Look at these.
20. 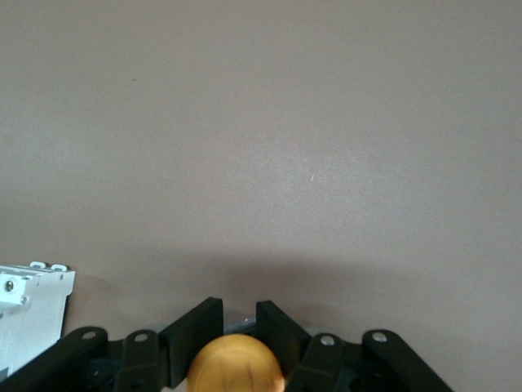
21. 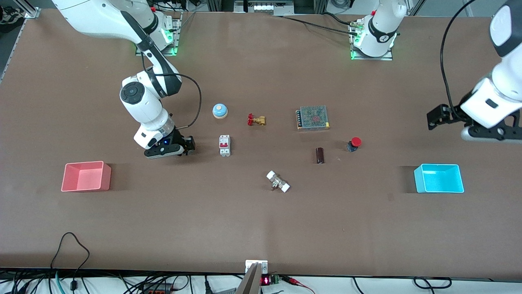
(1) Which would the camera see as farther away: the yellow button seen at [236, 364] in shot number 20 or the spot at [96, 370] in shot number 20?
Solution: yellow button seen at [236, 364] in shot number 20
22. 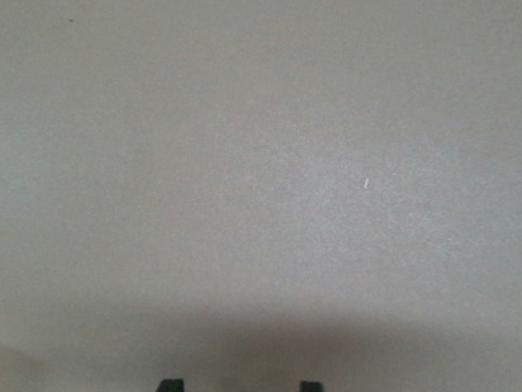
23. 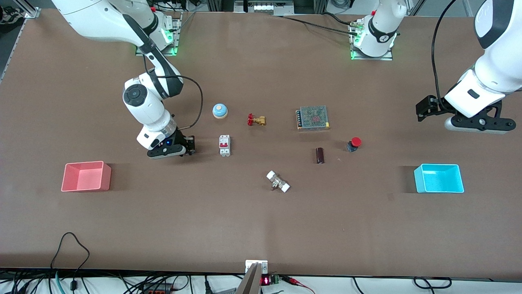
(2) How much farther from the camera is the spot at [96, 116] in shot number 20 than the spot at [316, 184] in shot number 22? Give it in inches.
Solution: 1.3
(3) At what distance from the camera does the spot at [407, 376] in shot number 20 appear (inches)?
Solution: 3.6
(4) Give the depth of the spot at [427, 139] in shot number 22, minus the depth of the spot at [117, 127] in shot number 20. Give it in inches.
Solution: -1.3
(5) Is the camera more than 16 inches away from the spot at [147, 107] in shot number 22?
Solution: No.
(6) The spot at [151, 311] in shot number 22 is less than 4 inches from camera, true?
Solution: No.
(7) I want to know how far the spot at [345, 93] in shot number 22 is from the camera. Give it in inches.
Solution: 8.3
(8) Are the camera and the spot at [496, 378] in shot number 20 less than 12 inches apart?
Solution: Yes.
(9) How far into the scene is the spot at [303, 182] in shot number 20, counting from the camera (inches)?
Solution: 8.6
